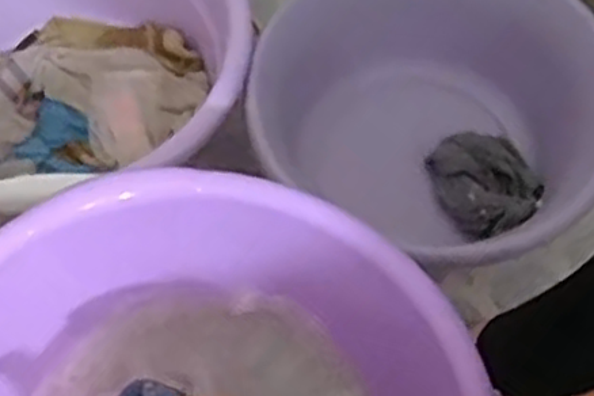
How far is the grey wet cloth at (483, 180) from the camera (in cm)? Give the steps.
Edges: (447, 136), (513, 229)
Real size: about 12.4 cm
Apparent size = sqrt((513 - 447)^2 + (229 - 136)^2) = 114 px
Focal length: about 880 px
Distance = focal length * real size / apparent size = 880 * 12.4 / 114 = 95.7 cm
